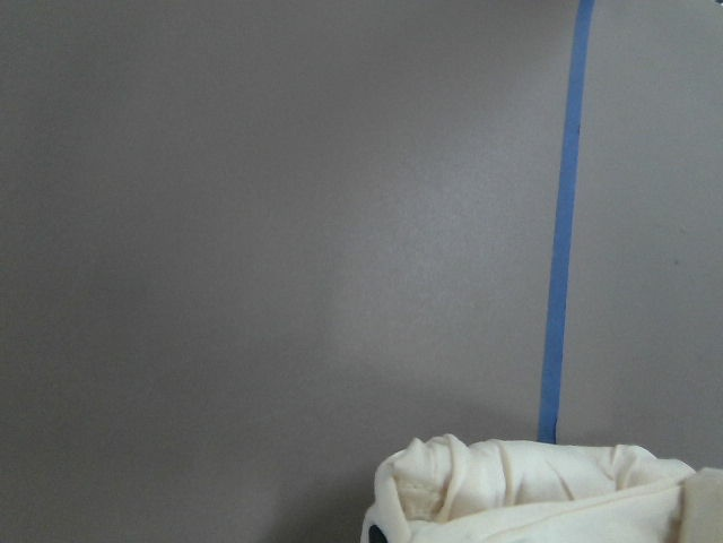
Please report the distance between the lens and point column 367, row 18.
25.8 centimeters
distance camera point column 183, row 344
18.8 centimeters
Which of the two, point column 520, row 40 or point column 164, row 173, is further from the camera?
point column 520, row 40
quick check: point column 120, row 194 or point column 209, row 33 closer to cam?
point column 120, row 194
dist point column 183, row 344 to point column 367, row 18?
17.9 centimeters
